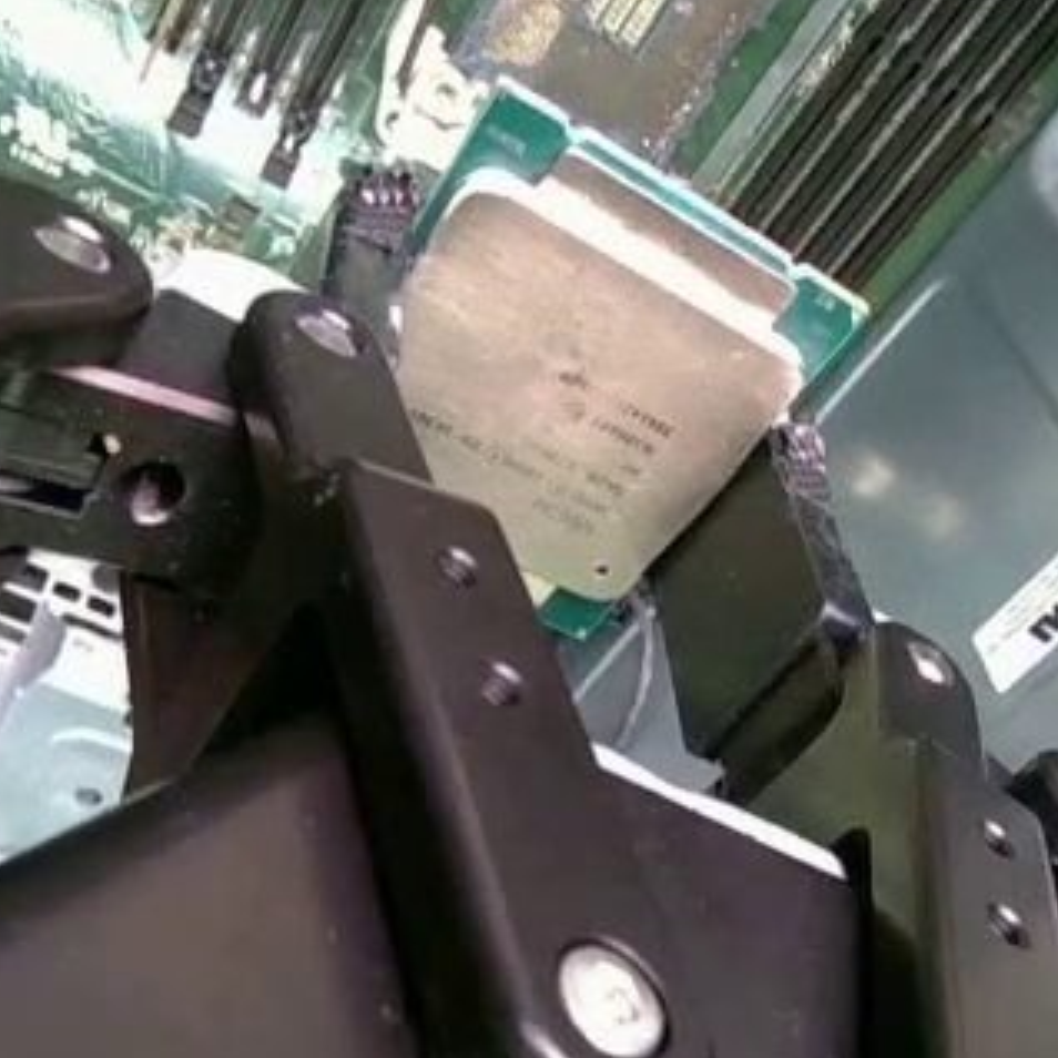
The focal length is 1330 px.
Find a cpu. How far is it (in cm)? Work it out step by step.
Position in the image: (587, 390)
Opposite edges: (410, 264), (731, 478)
Size in the image = sqrt((731 - 410)^2 + (478 - 264)^2) = 386 px
Actual size: about 4.4 cm
Depth = focal length * actual size / size in the image = 1330 * 4.4 / 386 = 15.2 cm
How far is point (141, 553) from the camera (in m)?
0.11
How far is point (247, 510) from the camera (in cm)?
11.4
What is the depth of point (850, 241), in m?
0.30
